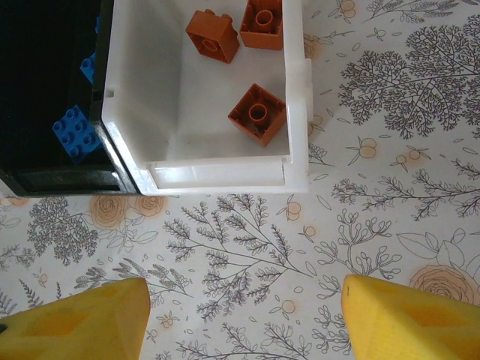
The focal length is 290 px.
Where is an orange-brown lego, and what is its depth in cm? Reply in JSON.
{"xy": [212, 34], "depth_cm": 21.9}
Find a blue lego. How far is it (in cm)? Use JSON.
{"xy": [77, 136], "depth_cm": 25.0}
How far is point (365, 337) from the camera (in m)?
0.08
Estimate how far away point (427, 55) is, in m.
0.21
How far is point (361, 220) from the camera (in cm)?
20.3
